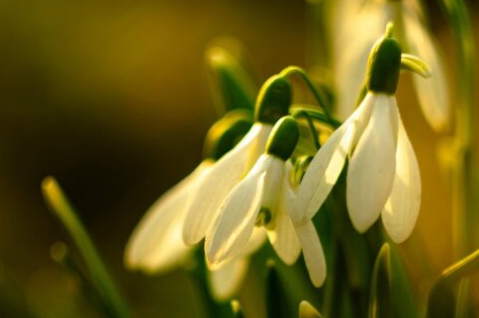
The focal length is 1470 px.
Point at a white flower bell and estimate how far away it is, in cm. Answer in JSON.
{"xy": [370, 156], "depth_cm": 21.7}
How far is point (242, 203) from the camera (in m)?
0.22
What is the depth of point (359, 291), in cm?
25.1
